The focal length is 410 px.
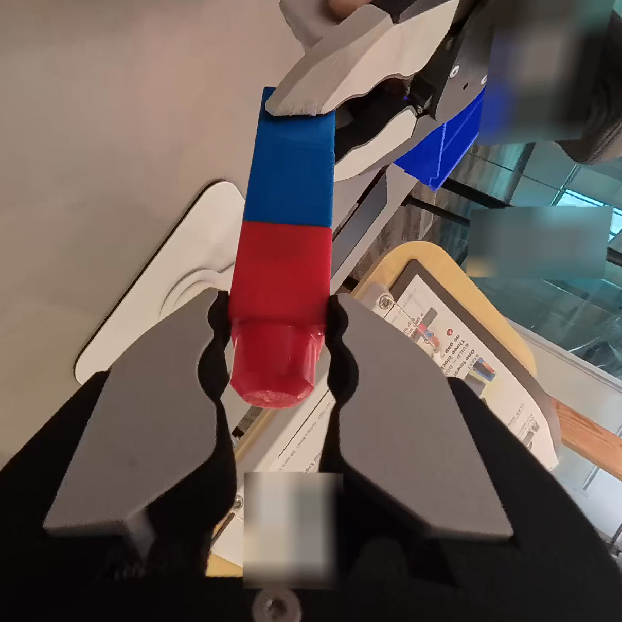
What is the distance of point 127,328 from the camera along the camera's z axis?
1.179 ft

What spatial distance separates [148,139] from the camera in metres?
0.283

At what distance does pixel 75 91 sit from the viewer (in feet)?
0.746

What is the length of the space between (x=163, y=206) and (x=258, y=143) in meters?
0.195

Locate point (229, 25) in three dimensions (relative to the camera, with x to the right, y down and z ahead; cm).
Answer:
(-6.0, -19.8, 29.1)

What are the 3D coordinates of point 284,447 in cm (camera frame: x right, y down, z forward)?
(-2.2, 10.4, 30.8)

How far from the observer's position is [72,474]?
6.6 centimetres

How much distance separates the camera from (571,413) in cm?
259.5

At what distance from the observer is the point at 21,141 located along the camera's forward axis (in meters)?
0.217

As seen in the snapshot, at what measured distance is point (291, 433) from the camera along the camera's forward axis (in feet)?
1.010

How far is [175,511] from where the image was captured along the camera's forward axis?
0.213 feet

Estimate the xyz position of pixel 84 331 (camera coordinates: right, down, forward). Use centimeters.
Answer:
(-18.9, 1.8, 32.4)

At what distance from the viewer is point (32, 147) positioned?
0.222 m
